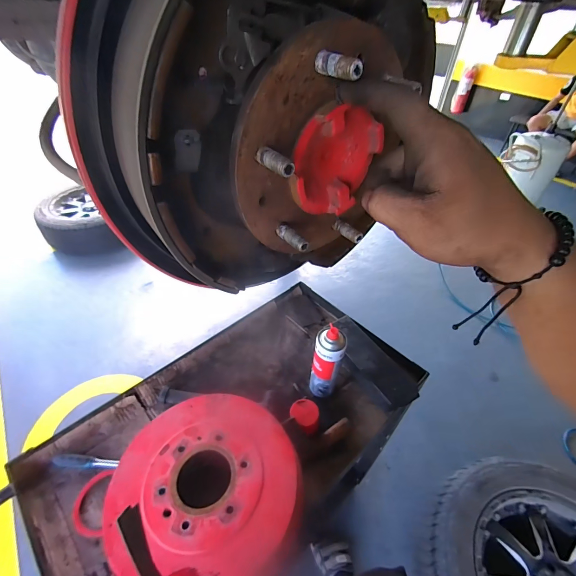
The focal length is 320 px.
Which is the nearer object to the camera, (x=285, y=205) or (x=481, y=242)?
(x=481, y=242)

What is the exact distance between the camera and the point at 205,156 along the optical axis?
0.242m

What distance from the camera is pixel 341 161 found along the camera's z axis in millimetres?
278

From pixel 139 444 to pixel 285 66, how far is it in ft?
2.143

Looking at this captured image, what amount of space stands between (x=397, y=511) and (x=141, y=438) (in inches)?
47.52

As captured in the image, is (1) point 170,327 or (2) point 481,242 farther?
(1) point 170,327

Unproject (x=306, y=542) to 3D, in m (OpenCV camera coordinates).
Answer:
(0.070, 0.969, 1.210)

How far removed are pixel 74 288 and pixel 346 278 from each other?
1969mm

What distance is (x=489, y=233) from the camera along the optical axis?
18.5cm

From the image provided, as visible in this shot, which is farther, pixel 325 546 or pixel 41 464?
pixel 325 546

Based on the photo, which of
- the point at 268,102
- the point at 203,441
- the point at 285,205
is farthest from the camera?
the point at 203,441

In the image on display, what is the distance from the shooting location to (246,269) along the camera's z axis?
0.328 metres

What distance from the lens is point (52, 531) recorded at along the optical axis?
57.7 cm

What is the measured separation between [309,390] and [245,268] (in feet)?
1.808

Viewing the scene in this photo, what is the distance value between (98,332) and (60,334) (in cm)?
21.9

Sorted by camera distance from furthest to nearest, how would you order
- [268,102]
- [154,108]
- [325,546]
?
[325,546] > [268,102] > [154,108]

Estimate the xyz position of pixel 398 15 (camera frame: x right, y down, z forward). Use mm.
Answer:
(93, -230, 268)

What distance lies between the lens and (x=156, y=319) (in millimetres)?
2106

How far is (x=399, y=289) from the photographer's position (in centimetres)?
218.2

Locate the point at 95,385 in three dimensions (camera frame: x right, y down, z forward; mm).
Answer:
(-925, 469, 1532)

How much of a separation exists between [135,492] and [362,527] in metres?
1.022

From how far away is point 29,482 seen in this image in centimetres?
61.1

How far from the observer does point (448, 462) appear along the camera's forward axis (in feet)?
5.046
